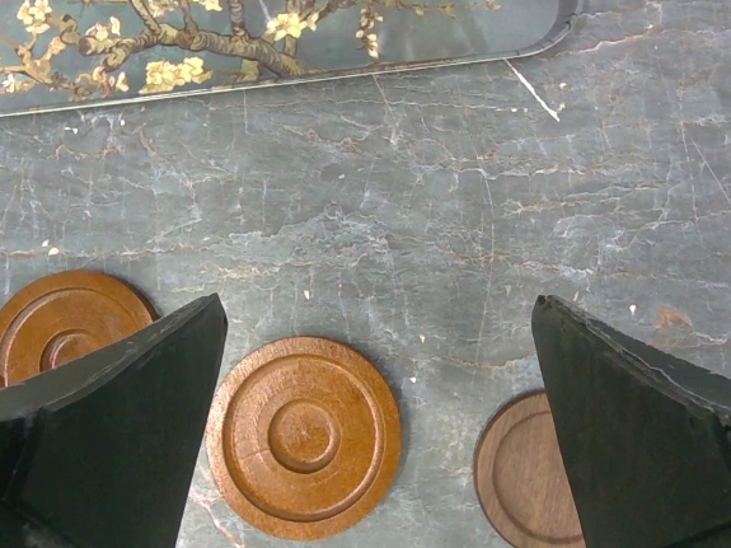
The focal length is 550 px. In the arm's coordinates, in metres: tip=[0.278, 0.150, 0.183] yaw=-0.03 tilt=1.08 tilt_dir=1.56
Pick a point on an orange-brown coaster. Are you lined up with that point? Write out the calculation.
Orange-brown coaster: pixel (304, 417)
Going straight down, the gripper lands at: (394, 330)
Error right in the image: about -0.052 m
Error up in the image: about -0.049 m
Image right, in the arm's axes = (cos(yaw), sin(yaw)) = (cos(-0.03), sin(-0.03)) = (1.000, -0.030)
Image up, in the arm's axes = (-sin(yaw), cos(yaw)) = (0.030, 1.000)
Move = error right * image right + error up * image up = -0.052 * (1.000, -0.030) + (-0.049) * (0.030, 1.000) = (-0.053, -0.047) m
Target = tip + move = (0.278, 0.150) + (-0.053, -0.047) = (0.225, 0.103) m
Distance to move = sqrt((-0.053)^2 + (-0.047)^2) = 0.071 m
Lined up (within 0.02 m)? 0.071 >= 0.02, so no
